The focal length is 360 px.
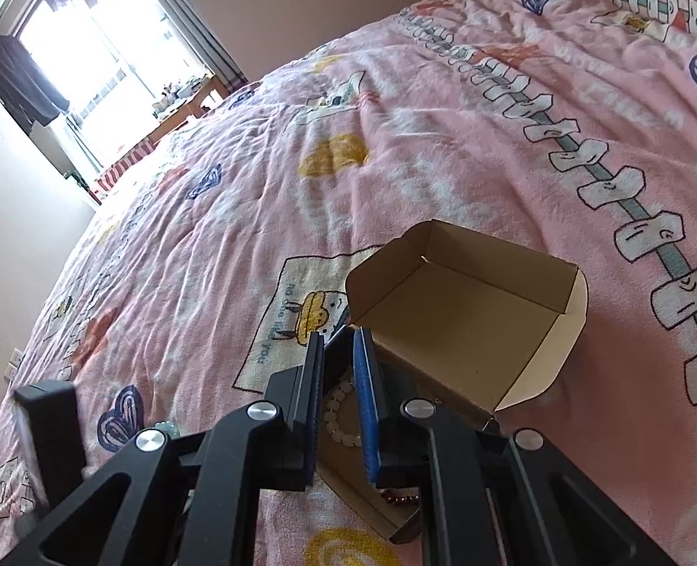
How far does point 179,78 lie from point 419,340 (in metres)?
2.808

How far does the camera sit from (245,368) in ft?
1.204

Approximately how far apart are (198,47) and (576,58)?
2392mm

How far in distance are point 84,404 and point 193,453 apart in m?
0.592

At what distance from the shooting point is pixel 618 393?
0.190m

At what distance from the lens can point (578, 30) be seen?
1.434 ft

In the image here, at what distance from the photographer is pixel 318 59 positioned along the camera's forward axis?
1000mm

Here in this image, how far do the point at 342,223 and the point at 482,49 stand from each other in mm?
464

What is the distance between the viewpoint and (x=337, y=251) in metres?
0.420

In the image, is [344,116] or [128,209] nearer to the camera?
[344,116]

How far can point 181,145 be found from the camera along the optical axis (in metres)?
1.105

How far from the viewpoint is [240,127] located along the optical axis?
2.964ft

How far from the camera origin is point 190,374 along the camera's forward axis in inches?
15.65

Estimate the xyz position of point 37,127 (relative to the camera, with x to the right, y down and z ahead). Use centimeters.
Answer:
(-250.9, -118.3, 187.5)

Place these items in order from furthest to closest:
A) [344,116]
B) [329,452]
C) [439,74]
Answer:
1. [344,116]
2. [439,74]
3. [329,452]

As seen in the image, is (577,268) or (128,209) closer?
(577,268)

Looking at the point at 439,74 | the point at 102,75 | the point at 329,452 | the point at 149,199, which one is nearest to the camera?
the point at 329,452

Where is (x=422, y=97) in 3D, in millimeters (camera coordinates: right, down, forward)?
(127, -308, 539)

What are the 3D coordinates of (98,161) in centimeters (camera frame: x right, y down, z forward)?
(-224.8, -105.0, 253.5)

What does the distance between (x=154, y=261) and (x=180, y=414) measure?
1.298ft

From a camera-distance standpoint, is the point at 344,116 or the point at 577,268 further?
the point at 344,116

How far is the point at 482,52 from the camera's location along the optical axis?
0.526 m

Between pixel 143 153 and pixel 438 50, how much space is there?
202.2 cm
